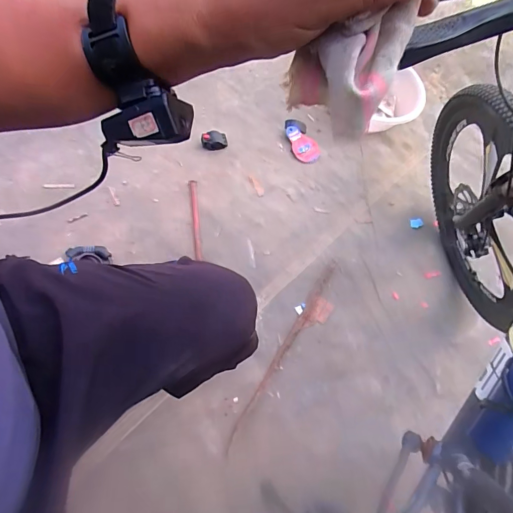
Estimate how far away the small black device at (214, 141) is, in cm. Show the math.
Endpoints: (201, 141), (227, 141)
True size ≈ 7.6 cm
Apparent size = 227 - 201 = 26 px
Focal length ≈ 380 px
Depth = focal length · true size / apparent size = 380 · 7.6 / 26 = 111.1 cm
